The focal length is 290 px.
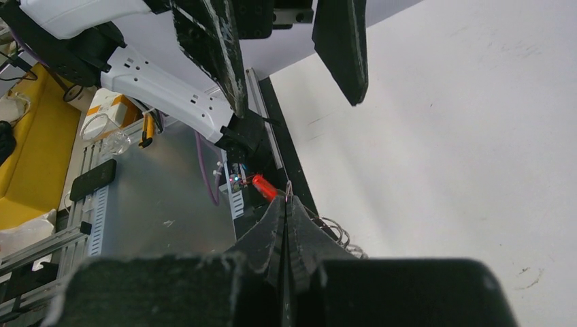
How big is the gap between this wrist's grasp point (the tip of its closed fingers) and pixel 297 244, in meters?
0.064

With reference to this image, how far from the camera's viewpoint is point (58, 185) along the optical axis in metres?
2.097

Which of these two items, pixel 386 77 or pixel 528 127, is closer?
pixel 528 127

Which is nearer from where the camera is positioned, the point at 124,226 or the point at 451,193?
the point at 451,193

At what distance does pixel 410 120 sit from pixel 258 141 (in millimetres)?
287

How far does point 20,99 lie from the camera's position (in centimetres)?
212.5

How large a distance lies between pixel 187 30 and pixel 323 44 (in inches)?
3.12

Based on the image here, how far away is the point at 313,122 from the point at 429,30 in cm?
32.9

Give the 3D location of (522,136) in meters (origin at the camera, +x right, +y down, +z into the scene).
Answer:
(0.373, -0.047, 0.464)

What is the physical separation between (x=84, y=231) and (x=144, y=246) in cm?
19.6

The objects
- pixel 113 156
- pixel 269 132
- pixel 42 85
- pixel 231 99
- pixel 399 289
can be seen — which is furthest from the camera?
pixel 42 85

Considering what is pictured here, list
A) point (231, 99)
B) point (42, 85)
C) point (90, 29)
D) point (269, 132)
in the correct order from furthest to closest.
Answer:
1. point (42, 85)
2. point (269, 132)
3. point (90, 29)
4. point (231, 99)

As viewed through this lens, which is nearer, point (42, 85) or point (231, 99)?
point (231, 99)

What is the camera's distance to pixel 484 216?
1.400 ft

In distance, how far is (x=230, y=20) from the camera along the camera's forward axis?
13.0cm

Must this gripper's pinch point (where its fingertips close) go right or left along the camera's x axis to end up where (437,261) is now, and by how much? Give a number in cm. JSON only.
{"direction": "right", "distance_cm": 1.8}

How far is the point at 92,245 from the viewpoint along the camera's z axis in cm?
67.8

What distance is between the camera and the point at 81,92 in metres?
2.338

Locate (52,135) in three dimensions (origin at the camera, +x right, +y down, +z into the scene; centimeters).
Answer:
(-179.5, -22.8, 220.6)

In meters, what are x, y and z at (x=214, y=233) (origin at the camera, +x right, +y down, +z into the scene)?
(-0.146, 0.132, 0.577)

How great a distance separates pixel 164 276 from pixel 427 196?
19.65 inches

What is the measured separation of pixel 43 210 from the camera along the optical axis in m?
1.934

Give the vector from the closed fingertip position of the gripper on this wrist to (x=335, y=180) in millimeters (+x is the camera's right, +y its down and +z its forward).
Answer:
(87, 8, 393)

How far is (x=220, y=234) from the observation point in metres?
0.572

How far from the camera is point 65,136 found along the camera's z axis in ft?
7.591

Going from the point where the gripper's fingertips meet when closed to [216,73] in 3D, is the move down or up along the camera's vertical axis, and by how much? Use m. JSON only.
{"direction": "up", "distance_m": 0.067}

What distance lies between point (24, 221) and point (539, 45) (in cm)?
271.9
